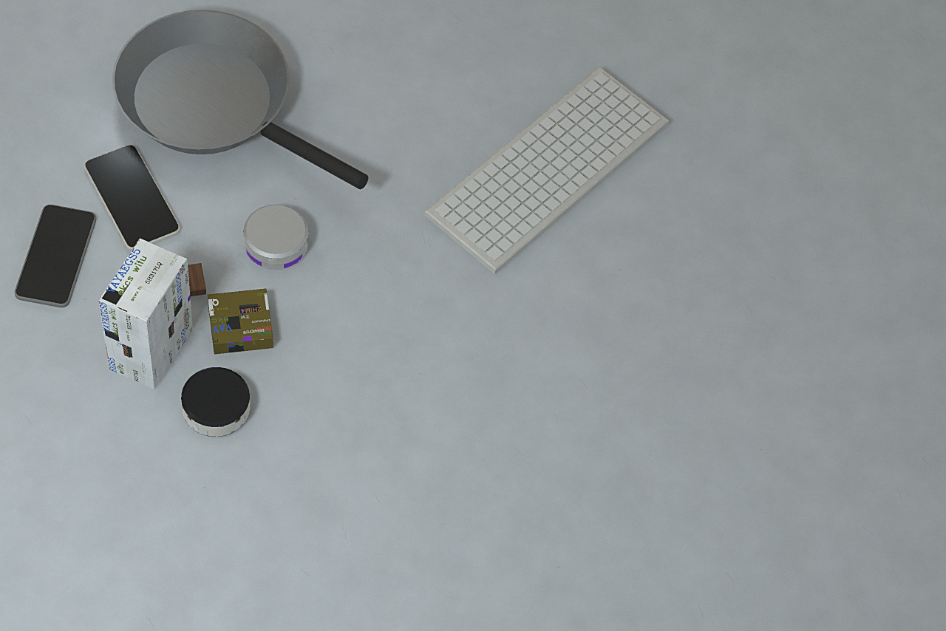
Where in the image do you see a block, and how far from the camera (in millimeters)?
(196, 280), 2602 millimeters

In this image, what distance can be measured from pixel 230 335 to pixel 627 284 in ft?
1.749

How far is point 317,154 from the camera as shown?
266.3 centimetres

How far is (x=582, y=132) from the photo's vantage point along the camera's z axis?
9.091ft

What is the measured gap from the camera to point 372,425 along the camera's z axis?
2528 mm

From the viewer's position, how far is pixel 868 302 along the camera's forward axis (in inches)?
105.63

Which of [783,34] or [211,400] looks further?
[783,34]

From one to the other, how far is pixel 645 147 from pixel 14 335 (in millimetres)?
896

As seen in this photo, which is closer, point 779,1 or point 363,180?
point 363,180

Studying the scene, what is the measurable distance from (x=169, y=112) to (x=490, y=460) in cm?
67.8

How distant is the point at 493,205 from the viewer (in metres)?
2.697

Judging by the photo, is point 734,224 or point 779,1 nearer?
point 734,224

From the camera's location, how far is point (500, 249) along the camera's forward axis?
2664mm

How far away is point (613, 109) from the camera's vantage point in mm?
2800

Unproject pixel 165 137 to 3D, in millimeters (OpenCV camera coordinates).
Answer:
(-418, -242, 2727)

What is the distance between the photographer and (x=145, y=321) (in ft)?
7.831

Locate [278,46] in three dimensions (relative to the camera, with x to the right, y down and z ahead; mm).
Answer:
(-269, -372, 2772)

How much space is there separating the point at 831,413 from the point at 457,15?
0.797 metres
